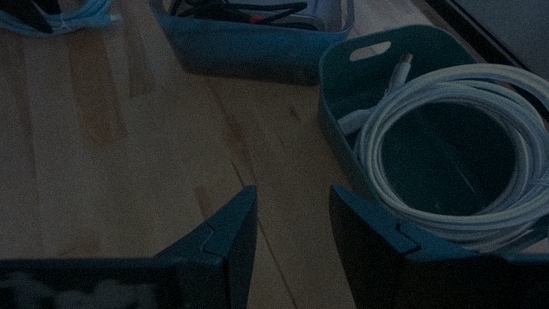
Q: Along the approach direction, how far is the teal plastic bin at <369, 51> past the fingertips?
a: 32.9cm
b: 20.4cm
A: b
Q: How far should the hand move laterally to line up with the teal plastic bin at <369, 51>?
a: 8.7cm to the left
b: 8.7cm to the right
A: b
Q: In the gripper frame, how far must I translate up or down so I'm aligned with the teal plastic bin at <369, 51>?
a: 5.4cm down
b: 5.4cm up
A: b
